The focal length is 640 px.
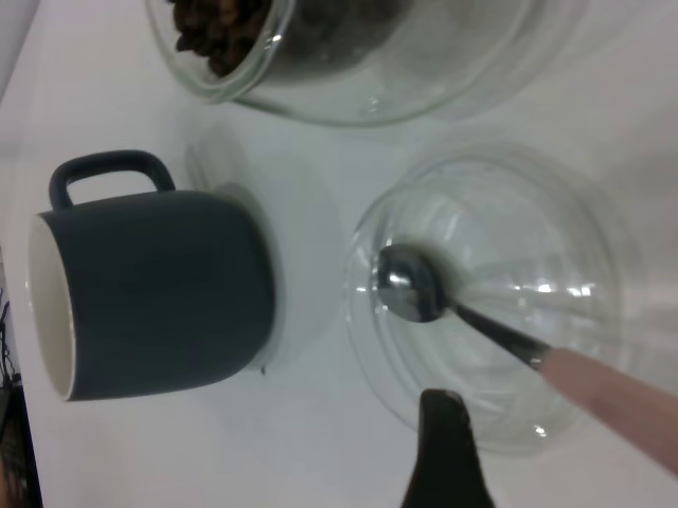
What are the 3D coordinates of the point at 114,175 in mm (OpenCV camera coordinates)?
(-152, -59, 451)

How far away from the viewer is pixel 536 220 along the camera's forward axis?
17.7 cm

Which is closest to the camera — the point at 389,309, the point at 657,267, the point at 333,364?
the point at 657,267

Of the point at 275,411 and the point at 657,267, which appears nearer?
the point at 657,267

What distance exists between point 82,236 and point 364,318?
11.4 centimetres

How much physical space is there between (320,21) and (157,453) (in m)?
0.386

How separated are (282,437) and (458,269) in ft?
0.485

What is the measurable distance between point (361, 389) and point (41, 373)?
59.6 cm

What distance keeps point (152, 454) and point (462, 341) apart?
32.9 centimetres

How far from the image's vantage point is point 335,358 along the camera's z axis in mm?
262

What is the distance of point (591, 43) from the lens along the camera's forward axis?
15.8 centimetres

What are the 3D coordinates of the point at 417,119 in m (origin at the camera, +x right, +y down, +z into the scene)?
(0.027, -0.046, 0.208)

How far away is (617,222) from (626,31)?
45 millimetres

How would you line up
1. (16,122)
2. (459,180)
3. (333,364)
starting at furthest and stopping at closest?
(16,122) > (333,364) > (459,180)

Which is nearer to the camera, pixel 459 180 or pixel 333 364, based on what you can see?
pixel 459 180

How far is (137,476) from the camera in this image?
497mm

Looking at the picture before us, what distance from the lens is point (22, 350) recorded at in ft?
2.643

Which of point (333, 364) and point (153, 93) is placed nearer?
point (333, 364)

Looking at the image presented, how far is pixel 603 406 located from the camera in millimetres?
131

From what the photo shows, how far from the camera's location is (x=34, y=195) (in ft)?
2.157

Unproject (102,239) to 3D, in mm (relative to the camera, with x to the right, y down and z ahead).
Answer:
(-90, -8, 253)

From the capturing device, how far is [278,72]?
14.3 centimetres

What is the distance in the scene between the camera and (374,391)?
244 mm
